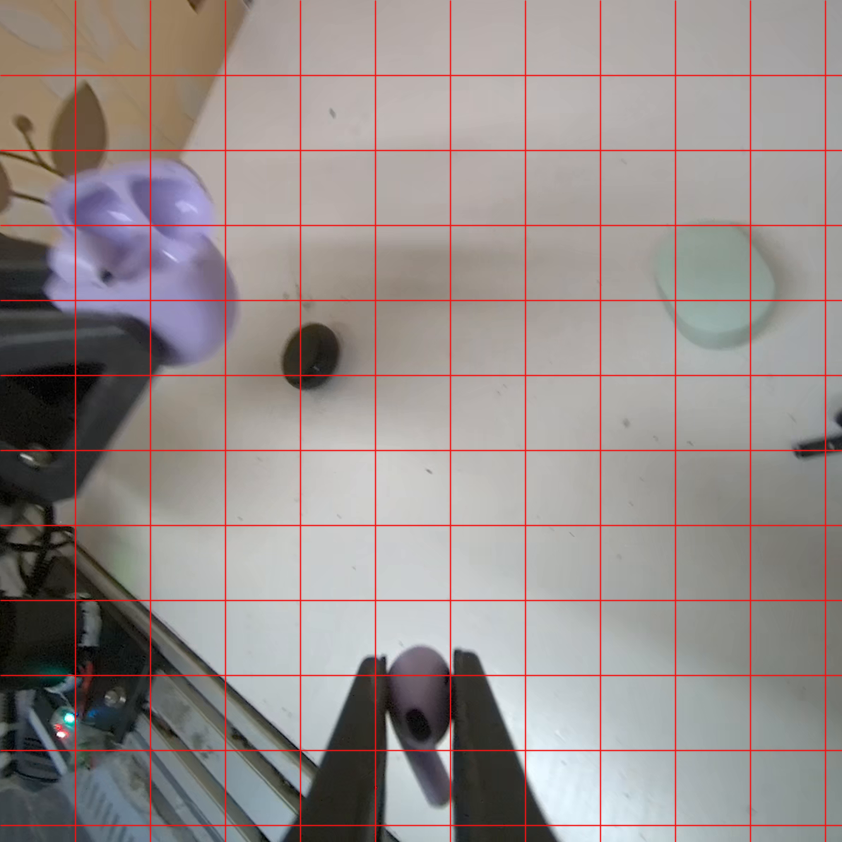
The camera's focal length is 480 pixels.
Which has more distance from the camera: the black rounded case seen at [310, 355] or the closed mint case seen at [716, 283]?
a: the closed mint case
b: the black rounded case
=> b
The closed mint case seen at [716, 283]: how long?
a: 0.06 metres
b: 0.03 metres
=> a
